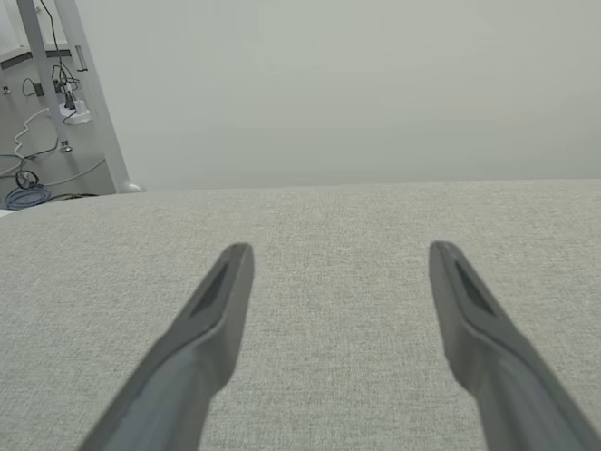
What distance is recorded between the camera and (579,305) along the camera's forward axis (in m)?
0.252

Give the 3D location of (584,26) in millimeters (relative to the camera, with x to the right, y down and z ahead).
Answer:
(358, -251, 535)

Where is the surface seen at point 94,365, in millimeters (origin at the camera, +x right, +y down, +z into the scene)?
(-115, 78, 251)

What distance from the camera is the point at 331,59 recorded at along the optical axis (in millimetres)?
587

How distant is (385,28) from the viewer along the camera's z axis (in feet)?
1.832

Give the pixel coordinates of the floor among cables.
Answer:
[33, 179]

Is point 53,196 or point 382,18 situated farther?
point 53,196

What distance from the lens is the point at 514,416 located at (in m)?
0.066

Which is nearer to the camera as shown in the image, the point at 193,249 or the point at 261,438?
the point at 261,438

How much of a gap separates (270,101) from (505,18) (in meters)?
0.322

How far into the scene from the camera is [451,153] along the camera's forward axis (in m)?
0.647

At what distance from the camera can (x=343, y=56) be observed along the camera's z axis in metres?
0.583

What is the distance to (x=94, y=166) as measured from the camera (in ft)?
4.753

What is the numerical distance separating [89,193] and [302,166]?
0.869 m

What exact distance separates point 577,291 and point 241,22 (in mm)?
497

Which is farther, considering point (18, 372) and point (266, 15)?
point (266, 15)

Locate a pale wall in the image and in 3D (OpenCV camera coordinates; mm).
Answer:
(469, 44), at (217, -234, 559)

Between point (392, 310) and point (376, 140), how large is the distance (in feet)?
1.394

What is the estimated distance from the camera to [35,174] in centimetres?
141.3
